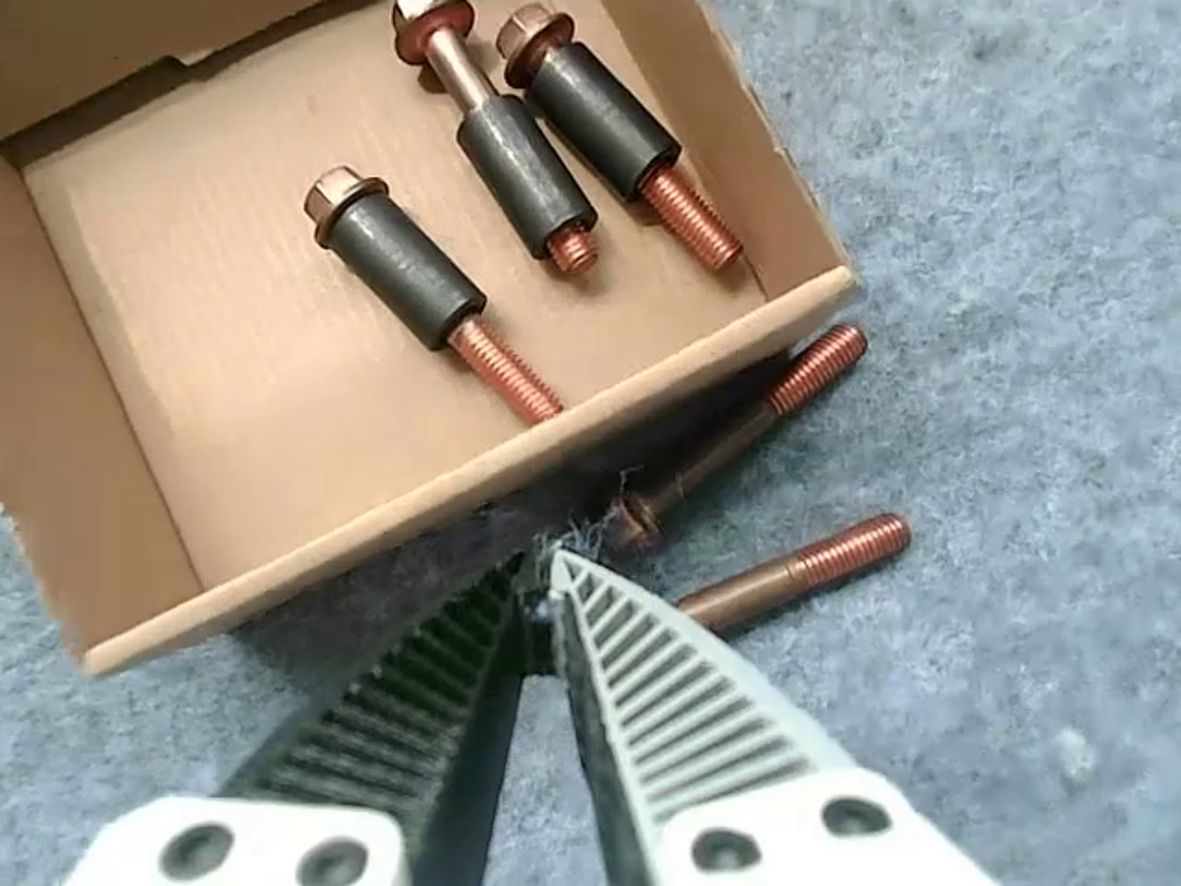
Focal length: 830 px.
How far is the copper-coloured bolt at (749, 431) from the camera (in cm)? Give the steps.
True size ≈ 7.6 cm
Opposite edges: (607, 544), (866, 339)
Apparent size = sqrt((866 - 607)^2 + (544 - 339)^2) = 330 px
Depth = focal length * true size / apparent size = 830 * 7.6 / 330 = 19.1 cm
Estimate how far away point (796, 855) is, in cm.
7.1
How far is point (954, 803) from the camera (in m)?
0.186
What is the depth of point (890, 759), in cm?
18.7
